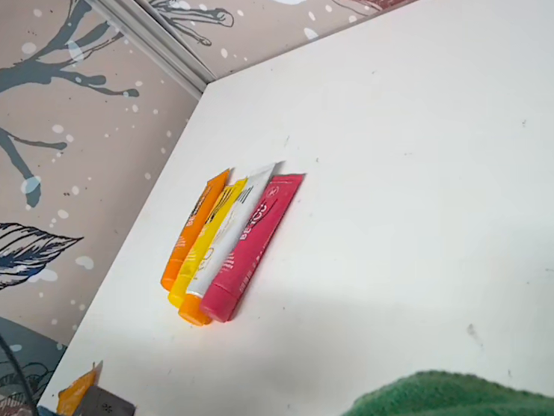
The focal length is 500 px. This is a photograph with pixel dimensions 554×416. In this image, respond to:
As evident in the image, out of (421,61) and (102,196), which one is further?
(102,196)

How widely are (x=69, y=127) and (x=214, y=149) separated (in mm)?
250

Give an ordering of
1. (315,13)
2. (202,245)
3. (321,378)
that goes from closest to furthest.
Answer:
(321,378) → (202,245) → (315,13)

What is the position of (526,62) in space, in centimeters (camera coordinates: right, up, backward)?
(18.0, 9.8, -36.3)

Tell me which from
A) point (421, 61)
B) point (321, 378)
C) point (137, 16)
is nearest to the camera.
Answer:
point (321, 378)

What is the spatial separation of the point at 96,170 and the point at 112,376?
337 mm

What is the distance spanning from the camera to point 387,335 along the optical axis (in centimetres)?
32.8

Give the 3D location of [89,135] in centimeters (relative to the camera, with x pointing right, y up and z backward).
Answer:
(-29.1, 10.5, -77.6)

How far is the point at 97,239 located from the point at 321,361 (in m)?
0.531

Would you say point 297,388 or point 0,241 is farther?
point 0,241

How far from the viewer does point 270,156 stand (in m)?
0.556

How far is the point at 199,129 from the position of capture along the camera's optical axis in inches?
29.35

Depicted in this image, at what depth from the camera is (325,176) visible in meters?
0.465

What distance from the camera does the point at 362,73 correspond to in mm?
512

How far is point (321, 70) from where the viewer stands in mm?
575

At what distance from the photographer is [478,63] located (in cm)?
40.0

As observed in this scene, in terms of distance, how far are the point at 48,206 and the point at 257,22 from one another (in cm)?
39.7

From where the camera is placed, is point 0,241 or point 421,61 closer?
point 421,61

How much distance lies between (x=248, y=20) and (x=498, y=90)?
1.439 ft

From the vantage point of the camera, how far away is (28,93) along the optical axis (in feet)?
2.383

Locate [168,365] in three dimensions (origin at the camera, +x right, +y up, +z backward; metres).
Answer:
(-0.106, -0.143, -0.491)

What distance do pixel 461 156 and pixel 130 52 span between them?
2.040ft

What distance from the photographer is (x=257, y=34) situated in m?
0.737
